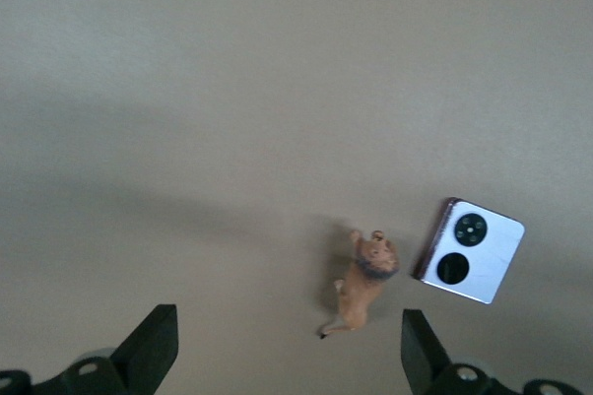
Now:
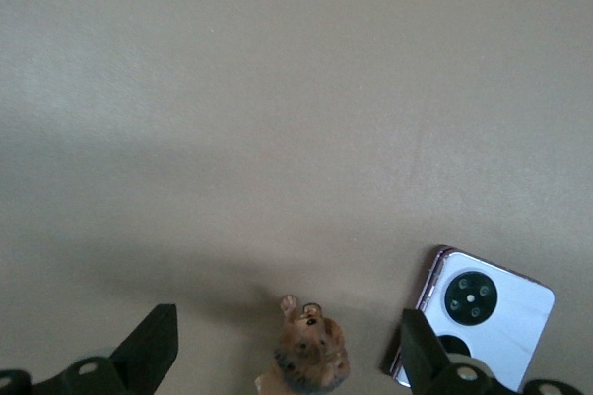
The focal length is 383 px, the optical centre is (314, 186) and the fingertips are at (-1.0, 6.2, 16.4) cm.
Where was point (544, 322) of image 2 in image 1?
[517, 244]
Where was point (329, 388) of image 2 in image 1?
[389, 274]
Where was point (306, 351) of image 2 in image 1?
[376, 255]
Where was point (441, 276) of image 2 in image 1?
[452, 216]
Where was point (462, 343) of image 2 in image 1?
[464, 258]
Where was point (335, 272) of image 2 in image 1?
[381, 216]
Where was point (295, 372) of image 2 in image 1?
[371, 265]
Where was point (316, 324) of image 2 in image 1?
[382, 240]
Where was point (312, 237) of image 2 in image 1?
[367, 195]
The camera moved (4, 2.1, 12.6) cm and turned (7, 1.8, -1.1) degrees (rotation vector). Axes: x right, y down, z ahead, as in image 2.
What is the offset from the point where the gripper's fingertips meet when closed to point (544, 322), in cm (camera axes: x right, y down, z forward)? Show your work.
Match in image 1: (517, 244)
Lens distortion: small
Without the rotation = (517, 244) rotated by (-7, -1.8, 1.1) degrees = (505, 296)
Parallax in x = 505 - 544 = -39 px
Pixels from centre = 505 - 314 = 191 px
Depth = (focal length · move right - pixels from centre · move ahead) / parallax = (383 · 4 - 191 · 12.6) / (-39) = (1532 - 2406.6) / (-39) = -874.6 / (-39) = 22.4 cm
Right of the camera = (x - centre x) · depth / focal length = (544 - 314) · 22.4 / 383 = 13.5 cm
Down from the camera = (y - centre y) · depth / focal length = (322 - 186) · 22.4 / 383 = 8.0 cm
From the fingertips = (right, down, depth) - fingertips = (13.5, 8.0, 22.4) - (-1.0, 6.2, 16.4) = (14.5, 1.8, 6.0) cm
Is that point where the fingertips would close? no
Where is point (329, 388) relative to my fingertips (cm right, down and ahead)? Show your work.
Match in image 1: (389, 274)
Lens distortion: small
Without the rotation = (389, 274) rotated by (-7, -1.8, 1.1) degrees = (377, 326)
Parallax in y = 326 - 388 = -62 px
Pixels from centre = 326 - 186 = 140 px
Depth = (focal length · move down - pixels from centre · move ahead) / parallax = (383 · 2.1 - 140 · 12.6) / (-62) = (804.3 - 1764) / (-62) = -959.7 / (-62) = 15.5 cm
Right of the camera = (x - centre x) · depth / focal length = (329 - 314) · 15.5 / 383 = 0.6 cm
Down from the camera = (y - centre y) · depth / focal length = (388 - 186) · 15.5 / 383 = 8.2 cm
From the fingertips = (right, down, depth) - fingertips = (0.6, 8.2, 15.5) - (-1.0, 6.2, 16.4) = (1.6, 2.0, -0.9) cm
Is that point where the fingertips would close? no
